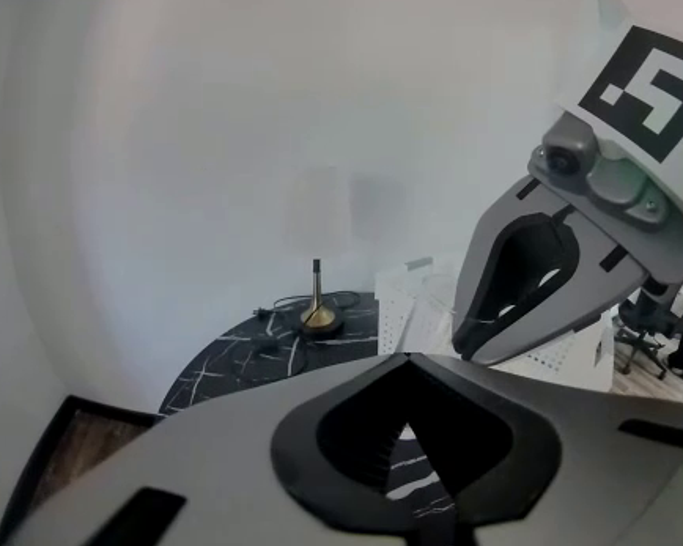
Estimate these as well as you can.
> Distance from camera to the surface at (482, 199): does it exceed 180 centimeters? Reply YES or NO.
NO
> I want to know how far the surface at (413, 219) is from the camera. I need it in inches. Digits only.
28.7
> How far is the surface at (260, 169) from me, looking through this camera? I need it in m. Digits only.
0.631
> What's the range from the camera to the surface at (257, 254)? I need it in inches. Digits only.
28.7
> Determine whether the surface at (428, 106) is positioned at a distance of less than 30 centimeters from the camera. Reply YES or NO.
NO
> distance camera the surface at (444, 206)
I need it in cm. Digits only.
72.4
